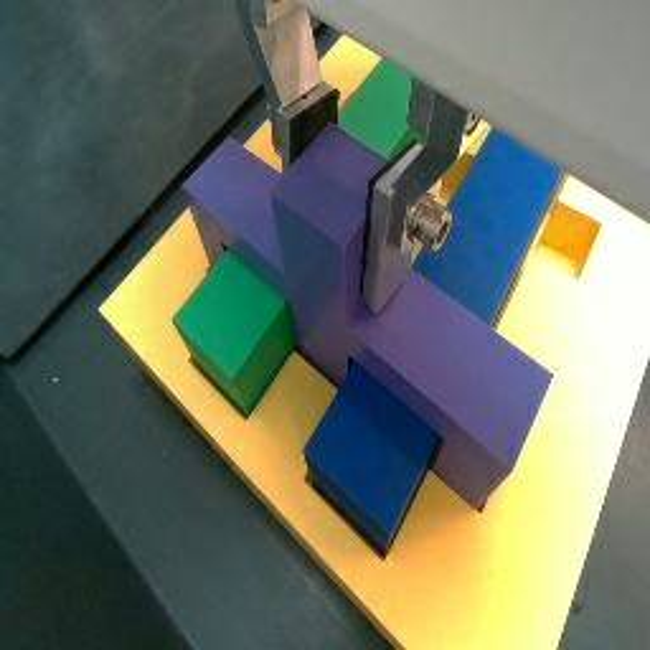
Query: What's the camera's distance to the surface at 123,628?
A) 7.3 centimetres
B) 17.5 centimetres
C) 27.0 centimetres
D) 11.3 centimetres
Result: B)
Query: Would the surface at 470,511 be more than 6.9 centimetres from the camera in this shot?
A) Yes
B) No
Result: A)
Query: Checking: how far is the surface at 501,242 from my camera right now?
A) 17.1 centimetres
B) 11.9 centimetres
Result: A)
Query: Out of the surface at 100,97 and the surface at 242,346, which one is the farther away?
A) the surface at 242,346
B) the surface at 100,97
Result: B)
